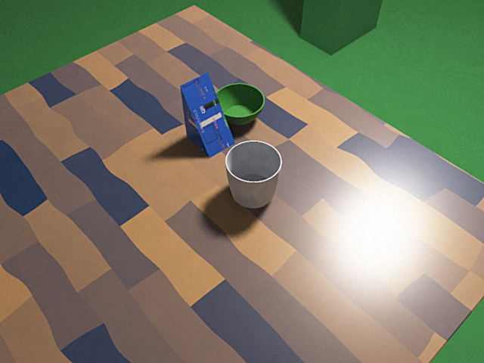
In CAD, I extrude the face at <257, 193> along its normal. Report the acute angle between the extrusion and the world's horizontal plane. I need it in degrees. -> About 5°.
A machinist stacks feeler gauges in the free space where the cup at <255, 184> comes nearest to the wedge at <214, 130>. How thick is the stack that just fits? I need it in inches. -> About 2.9 inches.
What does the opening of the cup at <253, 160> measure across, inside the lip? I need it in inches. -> About 3.5 inches.
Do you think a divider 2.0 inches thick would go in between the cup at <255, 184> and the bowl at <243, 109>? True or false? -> True.
